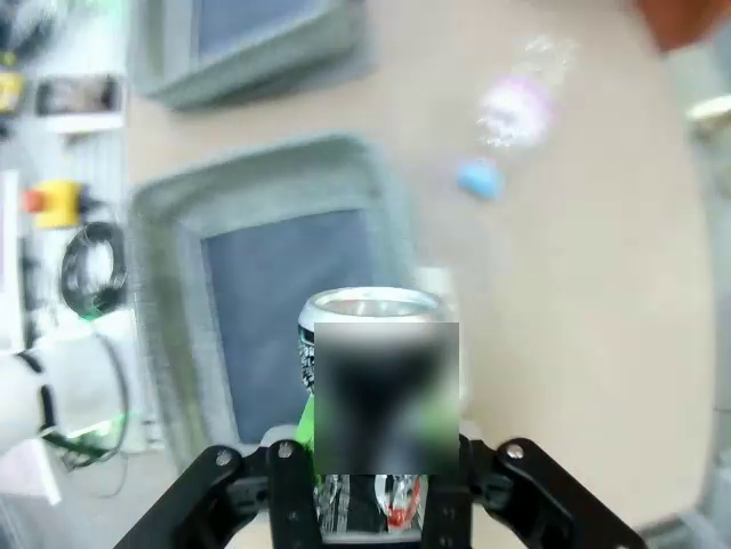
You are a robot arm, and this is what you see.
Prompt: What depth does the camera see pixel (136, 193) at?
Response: 298mm

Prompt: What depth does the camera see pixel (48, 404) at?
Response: 388mm

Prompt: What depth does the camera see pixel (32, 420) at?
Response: 357mm

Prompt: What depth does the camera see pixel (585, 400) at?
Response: 331mm

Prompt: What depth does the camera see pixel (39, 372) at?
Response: 389mm

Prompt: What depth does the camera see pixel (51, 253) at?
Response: 561mm

